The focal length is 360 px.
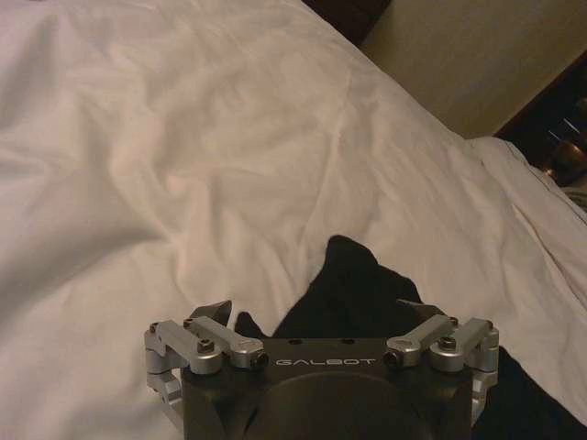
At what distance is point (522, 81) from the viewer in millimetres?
3017

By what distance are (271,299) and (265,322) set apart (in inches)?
0.85

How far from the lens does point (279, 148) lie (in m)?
0.45

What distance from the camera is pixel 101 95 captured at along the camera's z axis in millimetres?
330

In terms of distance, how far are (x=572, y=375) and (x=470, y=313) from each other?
20.3cm

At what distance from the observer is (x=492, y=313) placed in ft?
1.67

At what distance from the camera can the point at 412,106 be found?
1.18 m

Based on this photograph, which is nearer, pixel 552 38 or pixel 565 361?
pixel 565 361

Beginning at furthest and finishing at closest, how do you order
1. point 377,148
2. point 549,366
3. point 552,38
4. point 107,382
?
point 552,38 > point 377,148 > point 549,366 > point 107,382

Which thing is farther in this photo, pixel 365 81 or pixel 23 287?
pixel 365 81

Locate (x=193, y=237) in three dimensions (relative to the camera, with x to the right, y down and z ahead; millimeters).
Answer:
(-77, 9, 275)

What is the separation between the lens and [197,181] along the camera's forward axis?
32.3 centimetres

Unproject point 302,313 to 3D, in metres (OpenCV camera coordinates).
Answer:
(0.005, 0.066, 0.275)

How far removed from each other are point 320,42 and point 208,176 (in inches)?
32.59

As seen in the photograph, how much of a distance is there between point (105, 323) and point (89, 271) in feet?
0.11

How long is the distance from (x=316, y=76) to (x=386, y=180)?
0.30m

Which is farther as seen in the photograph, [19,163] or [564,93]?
[564,93]

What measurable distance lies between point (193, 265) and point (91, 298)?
69 mm

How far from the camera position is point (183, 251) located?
0.26m

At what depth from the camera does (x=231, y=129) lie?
417 mm

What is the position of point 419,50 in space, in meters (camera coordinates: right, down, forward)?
(1.034, -1.458, 2.995)

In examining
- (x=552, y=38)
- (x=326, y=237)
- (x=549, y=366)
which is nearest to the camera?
(x=326, y=237)

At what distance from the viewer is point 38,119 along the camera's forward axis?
26.7cm
